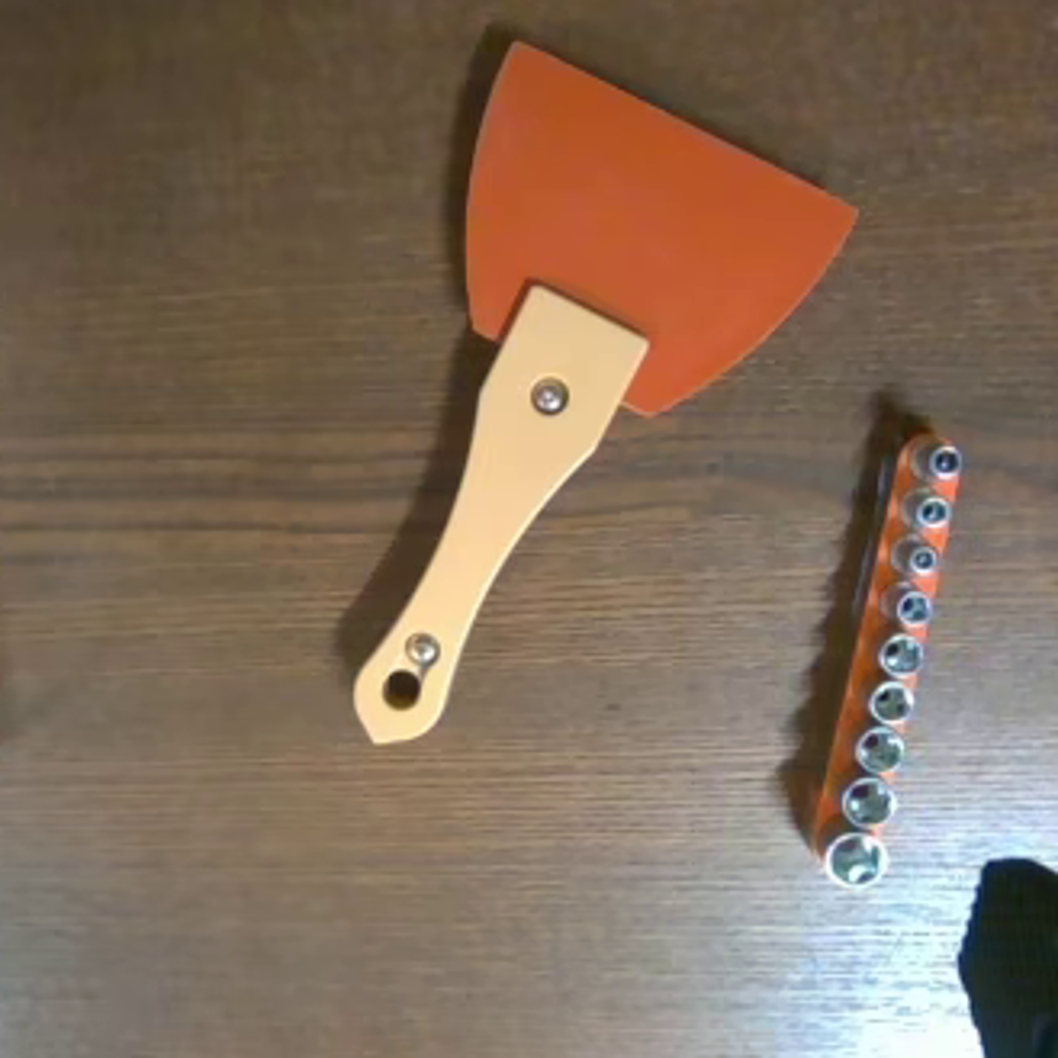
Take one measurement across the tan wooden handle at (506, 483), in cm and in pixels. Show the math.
Actual size ≈ 12.9 cm
Edge pixels: (377, 742), (591, 313)
Size in the image = √((591 - 377)² + (742 - 313)²) = 479 px
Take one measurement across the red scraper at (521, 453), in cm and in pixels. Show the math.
Actual size ≈ 18.3 cm
Edge pixels: (377, 742), (687, 124)
Size in the image = √((687 - 377)² + (742 - 124)²) = 691 px
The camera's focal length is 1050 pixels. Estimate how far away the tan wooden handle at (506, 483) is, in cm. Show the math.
Distance = focal length · actual size / size in the image = 1050 · 12.9 / 479 = 28.3 cm
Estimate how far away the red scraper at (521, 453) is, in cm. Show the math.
Distance = focal length · actual size / size in the image = 1050 · 18.3 / 691 = 27.8 cm
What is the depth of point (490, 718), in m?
0.300
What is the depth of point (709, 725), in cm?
29.5
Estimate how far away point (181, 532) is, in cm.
30.2
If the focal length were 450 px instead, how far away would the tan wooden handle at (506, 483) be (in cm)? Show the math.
Distance = focal length · actual size / size in the image = 450 · 12.9 / 479 = 12.1 cm
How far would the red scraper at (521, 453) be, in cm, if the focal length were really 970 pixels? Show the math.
Distance = focal length · actual size / size in the image = 970 · 18.3 / 691 = 25.7 cm
